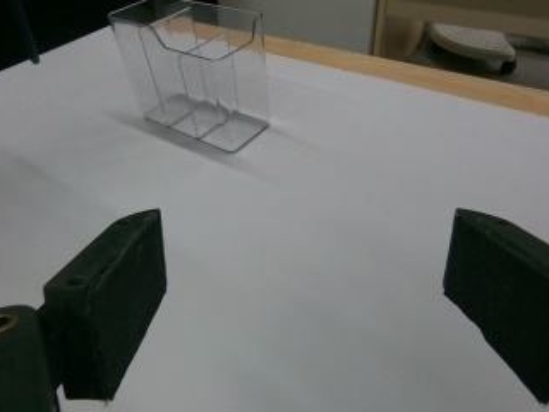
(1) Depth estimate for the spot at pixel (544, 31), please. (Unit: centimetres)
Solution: 114.3 cm, roughly.
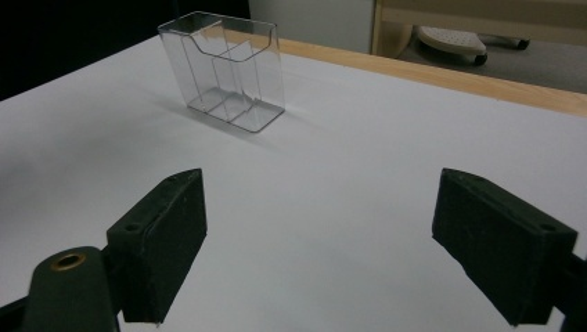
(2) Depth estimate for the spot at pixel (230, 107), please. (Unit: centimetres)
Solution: 33.5 cm, roughly.
